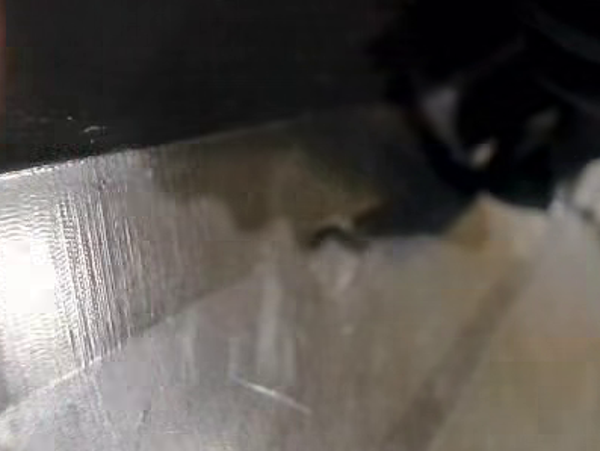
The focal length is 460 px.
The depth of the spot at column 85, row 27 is 8 cm.
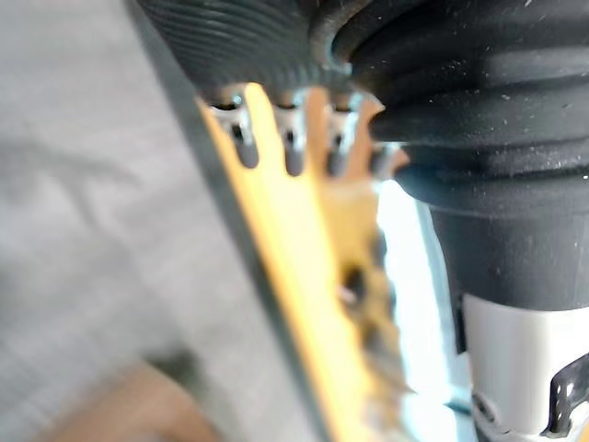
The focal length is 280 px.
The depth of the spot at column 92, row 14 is 48 cm.
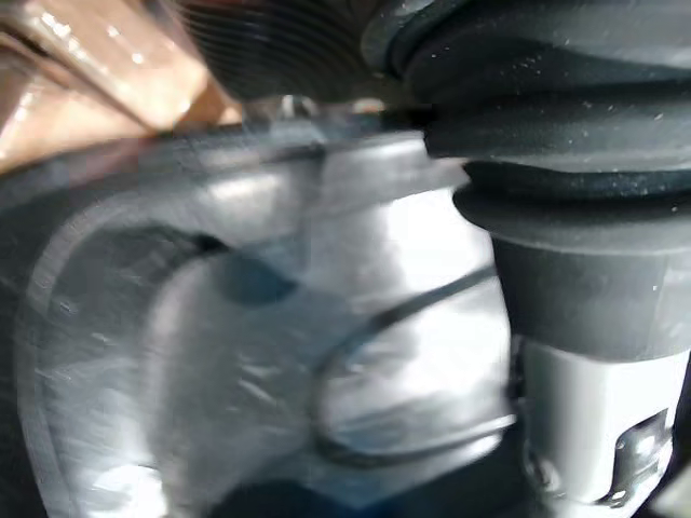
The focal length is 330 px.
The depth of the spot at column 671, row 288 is 8 cm.
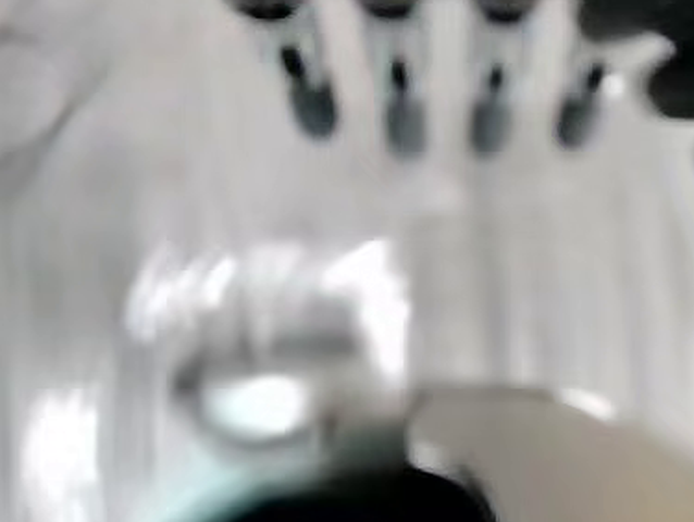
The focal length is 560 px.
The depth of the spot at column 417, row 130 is 18 cm.
